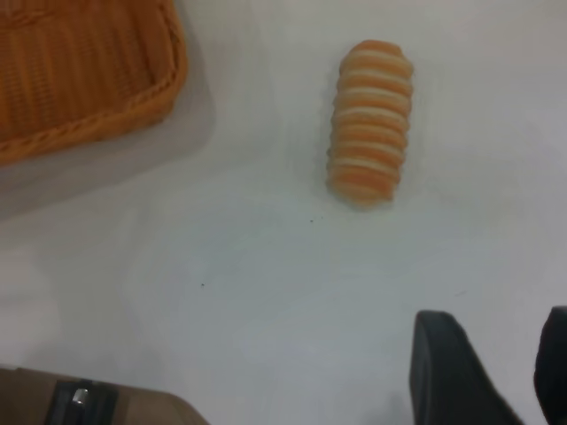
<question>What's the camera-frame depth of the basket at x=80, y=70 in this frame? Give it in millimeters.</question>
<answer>498 millimeters.</answer>
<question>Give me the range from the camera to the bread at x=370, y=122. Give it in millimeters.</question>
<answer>428 millimeters.</answer>
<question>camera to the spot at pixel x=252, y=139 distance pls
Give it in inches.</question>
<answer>18.9 inches.</answer>
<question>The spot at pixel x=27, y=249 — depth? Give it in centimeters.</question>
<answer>46.6 centimeters.</answer>
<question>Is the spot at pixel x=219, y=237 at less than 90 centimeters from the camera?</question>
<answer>Yes.</answer>
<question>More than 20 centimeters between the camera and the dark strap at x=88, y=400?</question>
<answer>Yes.</answer>
